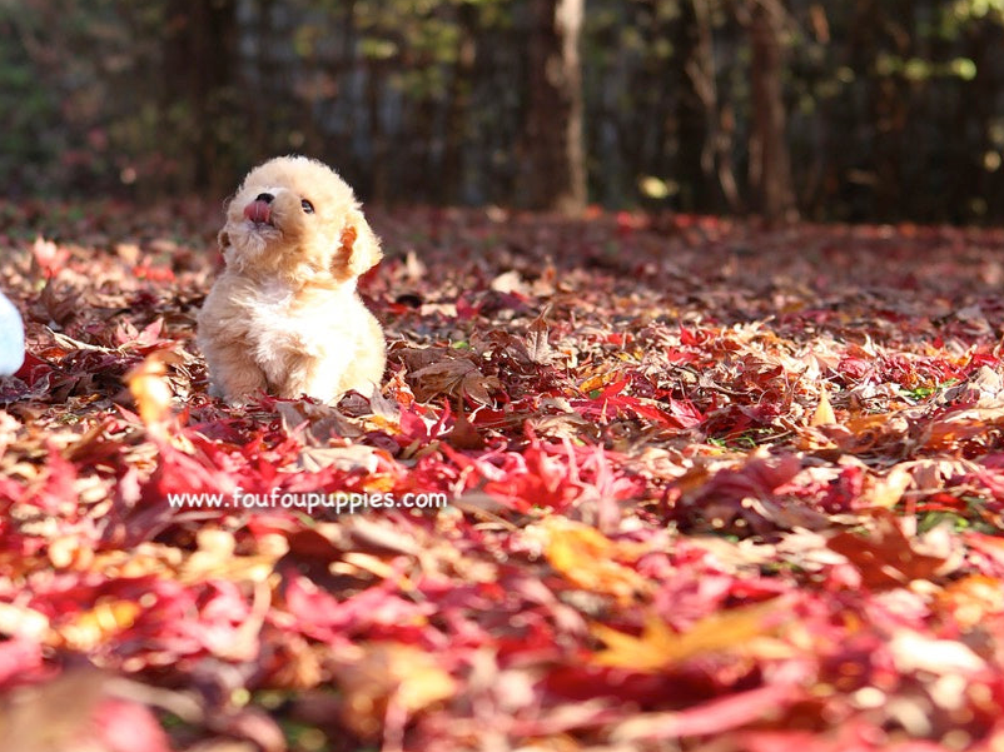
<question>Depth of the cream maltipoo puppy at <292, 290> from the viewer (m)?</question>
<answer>Its depth is about 1.71 m.</answer>
